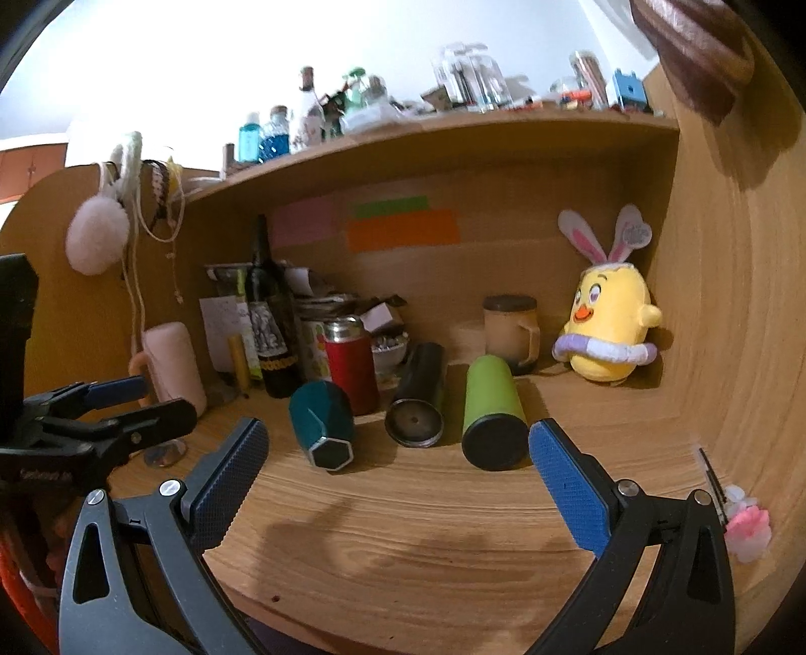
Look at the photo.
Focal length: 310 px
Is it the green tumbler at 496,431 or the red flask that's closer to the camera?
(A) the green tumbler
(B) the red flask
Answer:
A
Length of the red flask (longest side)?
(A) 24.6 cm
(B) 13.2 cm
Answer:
B
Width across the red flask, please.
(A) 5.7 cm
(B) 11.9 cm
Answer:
A
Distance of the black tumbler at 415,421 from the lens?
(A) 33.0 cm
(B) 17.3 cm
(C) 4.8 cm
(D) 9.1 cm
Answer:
A
